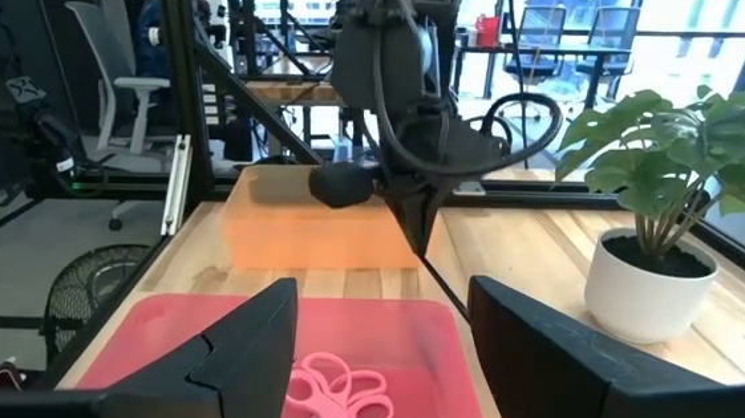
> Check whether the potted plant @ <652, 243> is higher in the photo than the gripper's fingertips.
Yes.
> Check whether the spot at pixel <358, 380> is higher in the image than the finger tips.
No.
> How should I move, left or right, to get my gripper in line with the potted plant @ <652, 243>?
Right, as far as I can tell.
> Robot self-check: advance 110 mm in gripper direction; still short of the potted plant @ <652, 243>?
yes
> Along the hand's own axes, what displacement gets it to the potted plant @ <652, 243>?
Shift 261 mm right, 95 mm down and 261 mm forward.
